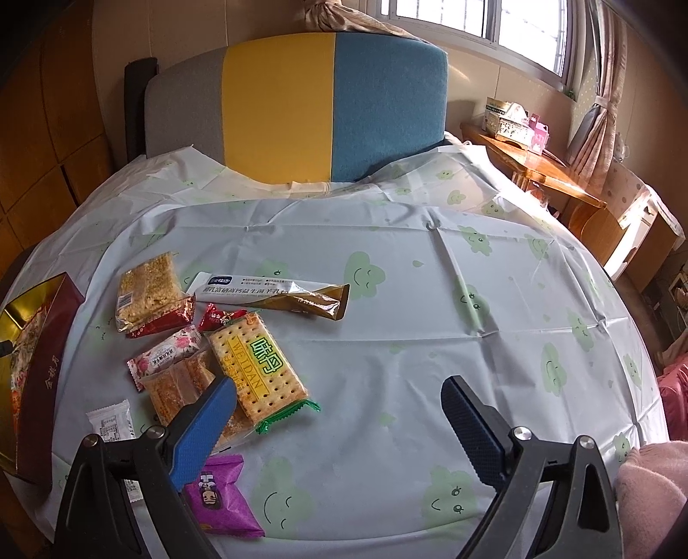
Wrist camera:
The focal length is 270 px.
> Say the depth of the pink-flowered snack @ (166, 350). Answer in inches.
7.8 inches
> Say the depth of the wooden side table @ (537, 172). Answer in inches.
21.7 inches
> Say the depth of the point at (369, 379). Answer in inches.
8.2 inches
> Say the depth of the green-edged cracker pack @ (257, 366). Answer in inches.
7.6 inches
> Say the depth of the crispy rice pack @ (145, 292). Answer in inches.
8.2 inches
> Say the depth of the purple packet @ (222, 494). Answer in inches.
4.7 inches
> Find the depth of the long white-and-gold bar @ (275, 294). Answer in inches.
9.5 inches
